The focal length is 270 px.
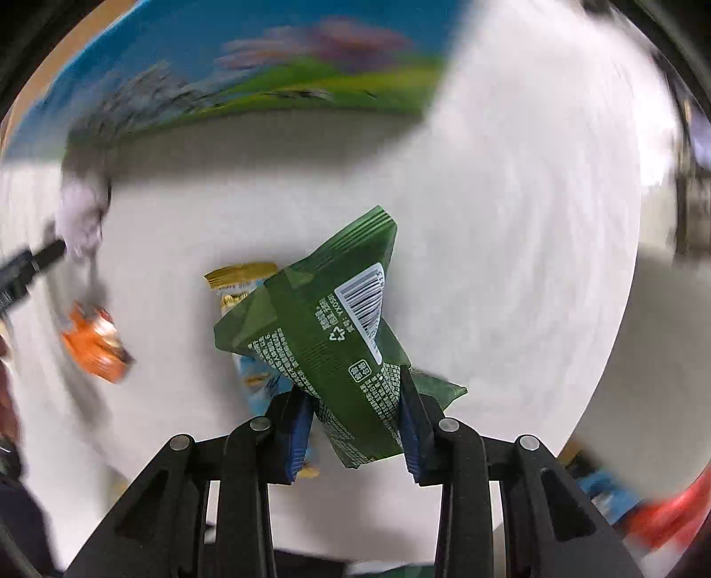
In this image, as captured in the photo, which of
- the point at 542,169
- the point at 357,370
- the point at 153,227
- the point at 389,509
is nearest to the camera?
the point at 357,370

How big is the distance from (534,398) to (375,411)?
0.17 meters

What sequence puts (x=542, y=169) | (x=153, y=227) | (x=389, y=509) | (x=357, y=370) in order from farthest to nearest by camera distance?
(x=389, y=509)
(x=153, y=227)
(x=542, y=169)
(x=357, y=370)

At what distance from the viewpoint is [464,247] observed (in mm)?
153

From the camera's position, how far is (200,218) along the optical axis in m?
0.16

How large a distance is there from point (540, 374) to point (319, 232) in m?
0.19

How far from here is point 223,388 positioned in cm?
18.8

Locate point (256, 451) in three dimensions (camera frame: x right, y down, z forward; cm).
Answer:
(-2.8, 4.1, 6.4)

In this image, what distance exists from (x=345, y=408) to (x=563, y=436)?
251 millimetres

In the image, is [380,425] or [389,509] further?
[389,509]

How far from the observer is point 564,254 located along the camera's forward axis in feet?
0.48

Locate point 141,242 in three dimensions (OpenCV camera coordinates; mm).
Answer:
(-171, -47, 164)

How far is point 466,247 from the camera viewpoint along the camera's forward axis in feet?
0.50

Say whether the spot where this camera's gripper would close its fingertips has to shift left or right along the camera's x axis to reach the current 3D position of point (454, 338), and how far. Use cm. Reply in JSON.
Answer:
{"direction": "right", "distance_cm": 6.2}

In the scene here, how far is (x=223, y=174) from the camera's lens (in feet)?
0.49

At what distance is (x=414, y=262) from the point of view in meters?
0.16

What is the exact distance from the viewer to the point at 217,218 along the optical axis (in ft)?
0.52

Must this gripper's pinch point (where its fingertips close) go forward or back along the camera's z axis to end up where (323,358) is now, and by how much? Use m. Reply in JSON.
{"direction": "back", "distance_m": 0.038}

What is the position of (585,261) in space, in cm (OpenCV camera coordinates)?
(16.8, -2.9, 14.6)

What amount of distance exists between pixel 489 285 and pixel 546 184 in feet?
0.27

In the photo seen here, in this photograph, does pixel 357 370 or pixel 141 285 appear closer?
pixel 357 370

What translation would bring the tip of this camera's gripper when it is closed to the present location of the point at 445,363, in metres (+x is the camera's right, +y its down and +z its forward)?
(0.058, 0.005, 0.045)

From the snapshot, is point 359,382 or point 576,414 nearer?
point 359,382

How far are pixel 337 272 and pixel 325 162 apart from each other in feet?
0.30

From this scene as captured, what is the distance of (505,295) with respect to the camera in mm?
159

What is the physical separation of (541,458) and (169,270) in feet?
0.76

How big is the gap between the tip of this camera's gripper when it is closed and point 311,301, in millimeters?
55
